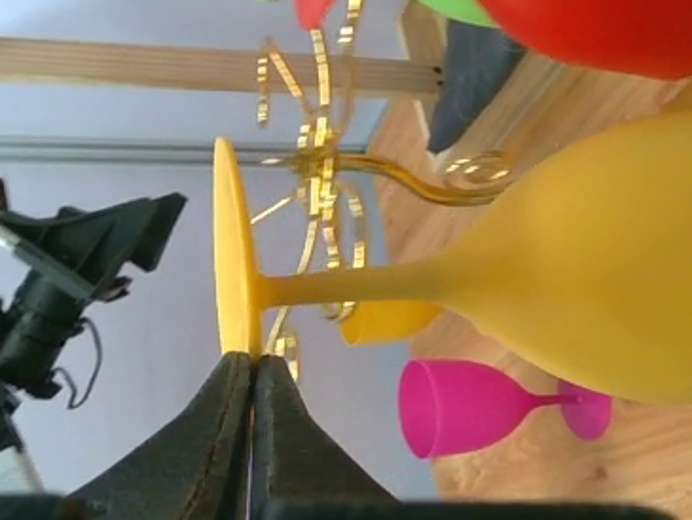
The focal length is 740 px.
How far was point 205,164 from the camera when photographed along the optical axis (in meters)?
1.176

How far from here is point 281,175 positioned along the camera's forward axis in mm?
1219

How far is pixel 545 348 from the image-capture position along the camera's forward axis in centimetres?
16.9

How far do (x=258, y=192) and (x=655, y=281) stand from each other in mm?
1054

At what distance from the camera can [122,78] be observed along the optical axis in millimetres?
758

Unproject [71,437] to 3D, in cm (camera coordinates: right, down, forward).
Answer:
(-36.0, 23.2, 93.4)

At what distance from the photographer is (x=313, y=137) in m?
0.369

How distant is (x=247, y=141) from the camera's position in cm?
118.1

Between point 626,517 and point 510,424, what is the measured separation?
0.622m

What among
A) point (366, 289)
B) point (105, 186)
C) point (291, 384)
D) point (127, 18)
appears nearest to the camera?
point (291, 384)

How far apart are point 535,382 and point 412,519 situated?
0.761m

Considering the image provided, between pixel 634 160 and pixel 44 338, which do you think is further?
pixel 44 338

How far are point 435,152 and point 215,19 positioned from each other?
1.176 ft

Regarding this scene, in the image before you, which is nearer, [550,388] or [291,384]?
[291,384]

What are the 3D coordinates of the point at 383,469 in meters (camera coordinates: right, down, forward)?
(0.052, 0.295, 1.039)

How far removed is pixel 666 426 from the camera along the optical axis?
0.590m

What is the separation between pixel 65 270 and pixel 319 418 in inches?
22.37

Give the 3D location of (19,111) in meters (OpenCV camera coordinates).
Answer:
(-0.466, -0.213, 1.024)

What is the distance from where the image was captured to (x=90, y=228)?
0.564 m

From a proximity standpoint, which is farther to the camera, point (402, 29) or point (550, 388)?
point (402, 29)

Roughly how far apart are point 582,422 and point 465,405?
145 mm

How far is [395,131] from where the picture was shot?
1.093 meters

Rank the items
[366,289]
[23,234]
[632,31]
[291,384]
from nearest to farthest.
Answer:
[291,384] < [366,289] < [632,31] < [23,234]
